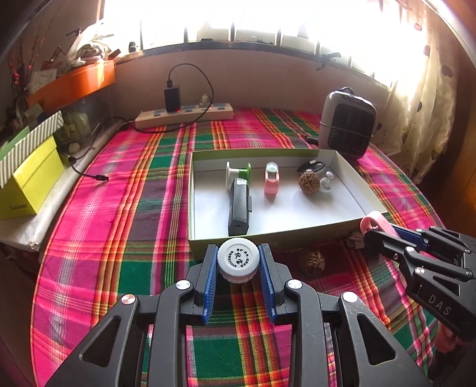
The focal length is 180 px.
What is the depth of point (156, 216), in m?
0.20
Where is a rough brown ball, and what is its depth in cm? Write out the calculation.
Position in the image: (309, 184)
Edge pixels: (302, 173), (315, 192)
Size in the image = √((315 − 302)² + (192 − 173)²) = 23 px
Real size ≈ 3.1 cm
Depth = focal length × real size / size in the image = 180 × 3.1 / 23 = 24.3 cm
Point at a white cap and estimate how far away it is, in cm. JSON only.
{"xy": [238, 255], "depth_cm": 10.8}
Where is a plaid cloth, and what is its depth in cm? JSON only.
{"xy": [118, 239], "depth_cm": 17.7}
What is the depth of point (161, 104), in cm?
47.3
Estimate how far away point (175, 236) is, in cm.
18.8
